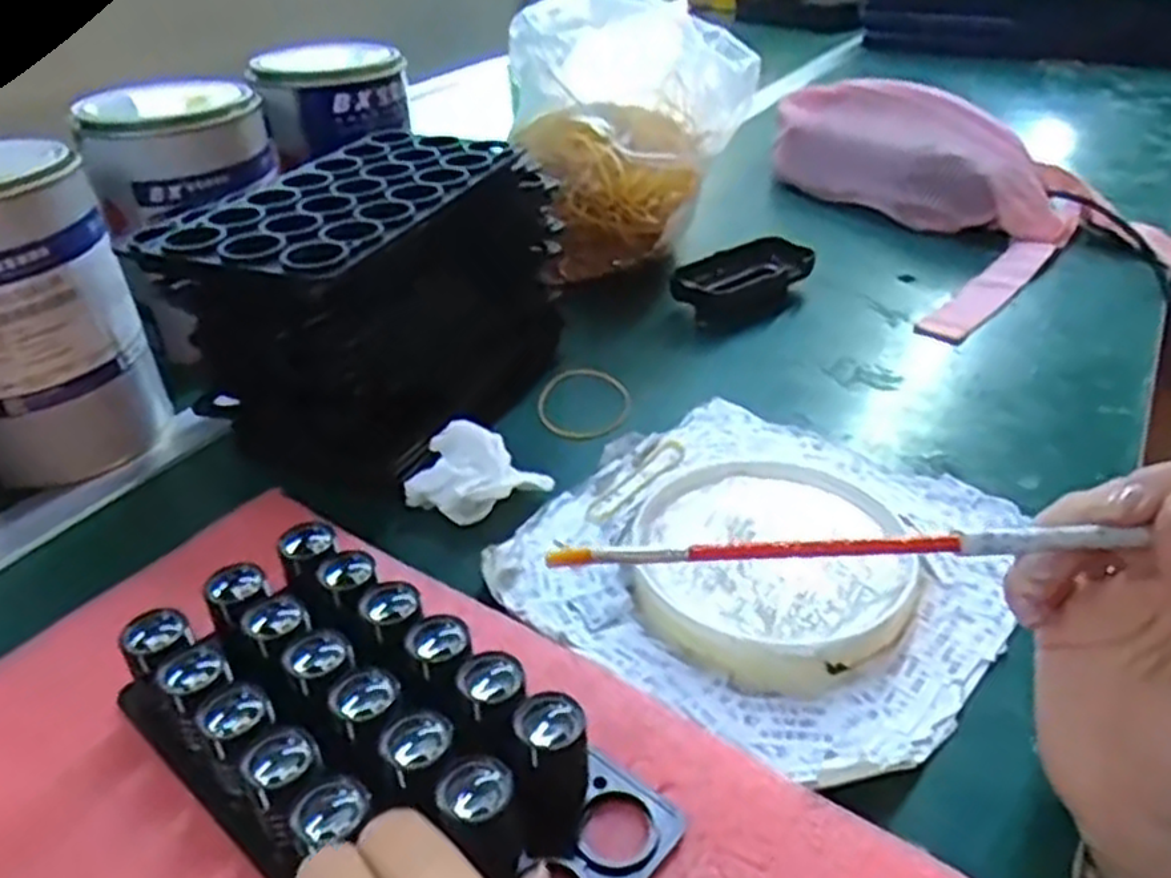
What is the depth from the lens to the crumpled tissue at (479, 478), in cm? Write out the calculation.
Edges: (446, 426), (551, 491)
Real size across the line of sight ~ 6.0 cm
Size in the image = sqrt((551 - 446)**2 + (491 - 426)**2) = 123 px
Focal length ~ 880 px
Depth = focal length * real size / size in the image = 880 * 6.0 / 123 = 42.9 cm
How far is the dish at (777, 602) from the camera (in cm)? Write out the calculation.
Edges: (632, 578), (920, 578)
Real size across the line of sight ~ 12.6 cm
Size in the image = 920 - 632 = 288 px
Depth = focal length * real size / size in the image = 880 * 12.6 / 288 = 38.5 cm
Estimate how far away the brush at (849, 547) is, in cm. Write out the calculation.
Edges: (544, 562), (1151, 536)
Real size across the line of sight ~ 17.1 cm
Size in the image = sqrt((1151 - 544)**2 + (562 - 536)**2) = 608 px
Depth = focal length * real size / size in the image = 880 * 17.1 / 608 = 24.8 cm
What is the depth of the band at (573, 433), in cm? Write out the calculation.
Edges: (536, 404), (631, 404)
Real size across the line of sight ~ 5.7 cm
Size in the image = 631 - 536 = 95 px
Depth = focal length * real size / size in the image = 880 * 5.7 / 95 = 52.8 cm
